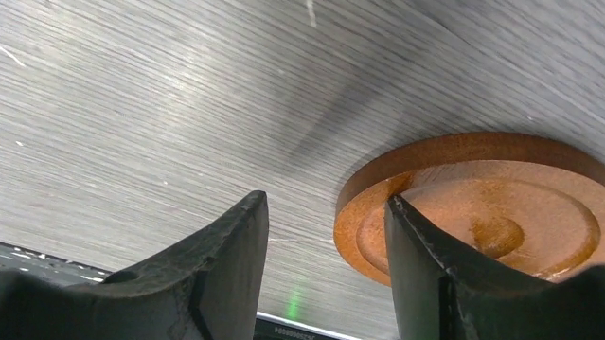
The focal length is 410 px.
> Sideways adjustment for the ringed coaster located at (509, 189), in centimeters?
For the ringed coaster located at (509, 189): 6.3 cm right.
